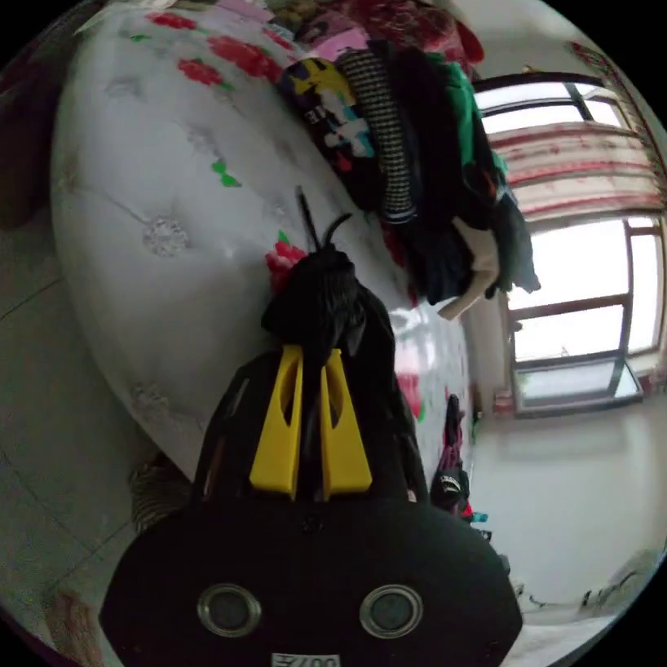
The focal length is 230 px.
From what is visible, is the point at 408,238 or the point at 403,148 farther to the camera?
the point at 408,238

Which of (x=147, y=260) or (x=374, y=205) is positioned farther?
(x=374, y=205)

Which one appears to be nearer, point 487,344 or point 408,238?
point 408,238

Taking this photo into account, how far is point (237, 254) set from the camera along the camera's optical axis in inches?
8.75

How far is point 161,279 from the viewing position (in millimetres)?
155

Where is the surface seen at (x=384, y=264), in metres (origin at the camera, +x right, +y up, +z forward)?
(0.132, 0.178, 0.569)

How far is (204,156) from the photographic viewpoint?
192 mm

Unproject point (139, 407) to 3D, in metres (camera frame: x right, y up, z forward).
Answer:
(-0.167, -0.062, 0.145)

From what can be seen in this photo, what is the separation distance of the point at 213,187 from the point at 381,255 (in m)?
0.438

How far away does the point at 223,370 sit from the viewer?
19.3cm

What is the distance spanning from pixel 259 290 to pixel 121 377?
0.164 m

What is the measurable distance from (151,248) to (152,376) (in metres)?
0.110

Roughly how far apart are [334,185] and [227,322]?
397mm

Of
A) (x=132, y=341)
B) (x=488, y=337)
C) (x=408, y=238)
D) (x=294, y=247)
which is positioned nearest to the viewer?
(x=132, y=341)

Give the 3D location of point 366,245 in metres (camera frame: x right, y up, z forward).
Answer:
(0.077, 0.201, 0.498)

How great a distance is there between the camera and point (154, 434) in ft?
0.492

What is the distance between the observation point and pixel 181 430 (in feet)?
0.527

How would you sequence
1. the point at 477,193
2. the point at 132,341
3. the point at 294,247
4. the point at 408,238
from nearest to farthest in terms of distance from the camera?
the point at 132,341
the point at 294,247
the point at 477,193
the point at 408,238

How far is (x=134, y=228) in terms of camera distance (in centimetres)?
13.7

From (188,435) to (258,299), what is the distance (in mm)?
154

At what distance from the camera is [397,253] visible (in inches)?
26.39

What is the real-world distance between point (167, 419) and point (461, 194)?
2.167 ft

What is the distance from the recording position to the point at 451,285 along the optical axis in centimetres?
67.9
